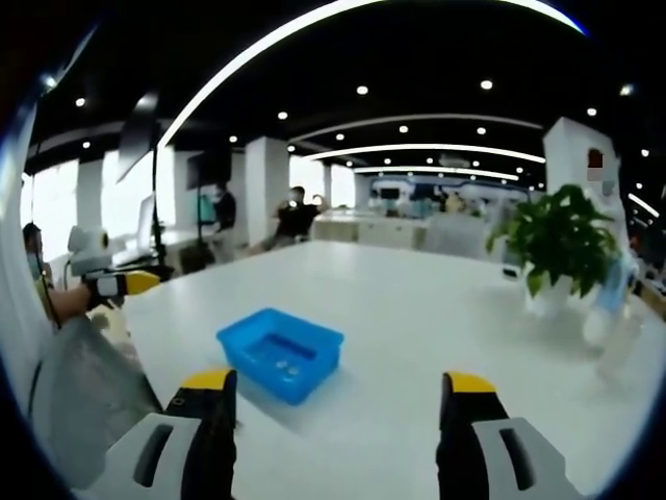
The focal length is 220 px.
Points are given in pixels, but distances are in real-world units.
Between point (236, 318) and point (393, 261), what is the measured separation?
66.1 centimetres

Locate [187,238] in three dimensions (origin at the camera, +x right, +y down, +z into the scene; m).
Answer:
(-1.519, -0.284, 1.869)

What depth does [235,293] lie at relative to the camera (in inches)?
23.04

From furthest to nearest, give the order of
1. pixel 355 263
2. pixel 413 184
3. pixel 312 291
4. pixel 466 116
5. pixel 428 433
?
pixel 413 184, pixel 466 116, pixel 355 263, pixel 312 291, pixel 428 433

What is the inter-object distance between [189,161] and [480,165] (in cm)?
545.6

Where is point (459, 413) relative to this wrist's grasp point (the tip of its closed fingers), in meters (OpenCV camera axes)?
(0.059, 0.014, -0.044)

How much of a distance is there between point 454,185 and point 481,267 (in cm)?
465.0

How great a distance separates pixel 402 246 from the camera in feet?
8.695

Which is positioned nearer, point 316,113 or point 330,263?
point 330,263

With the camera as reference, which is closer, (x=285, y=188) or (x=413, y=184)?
(x=285, y=188)

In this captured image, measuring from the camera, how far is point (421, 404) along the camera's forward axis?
8.97 inches

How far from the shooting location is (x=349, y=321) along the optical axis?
449 mm

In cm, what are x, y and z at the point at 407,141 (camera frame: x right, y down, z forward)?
(158.7, -279.8, 419.8)

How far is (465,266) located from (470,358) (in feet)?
2.090

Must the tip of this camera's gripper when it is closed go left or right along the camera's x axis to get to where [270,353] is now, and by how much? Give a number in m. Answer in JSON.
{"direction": "left", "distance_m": 0.115}

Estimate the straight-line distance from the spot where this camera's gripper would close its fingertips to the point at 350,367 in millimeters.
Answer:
210

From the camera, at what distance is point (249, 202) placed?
388.7 cm

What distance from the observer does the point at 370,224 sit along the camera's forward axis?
9.344 ft

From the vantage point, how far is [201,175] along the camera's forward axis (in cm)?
149.9

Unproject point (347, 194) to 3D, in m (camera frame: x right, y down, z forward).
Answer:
(0.261, -1.798, 5.339)

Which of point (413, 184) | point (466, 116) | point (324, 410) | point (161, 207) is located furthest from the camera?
point (413, 184)

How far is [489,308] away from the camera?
17.98 inches

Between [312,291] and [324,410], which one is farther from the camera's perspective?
[312,291]

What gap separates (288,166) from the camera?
397.8cm

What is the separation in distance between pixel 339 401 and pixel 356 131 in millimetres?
4675

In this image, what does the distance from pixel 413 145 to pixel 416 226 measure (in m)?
2.853

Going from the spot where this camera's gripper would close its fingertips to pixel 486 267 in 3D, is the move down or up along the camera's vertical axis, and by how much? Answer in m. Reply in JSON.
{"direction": "up", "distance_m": 0.056}
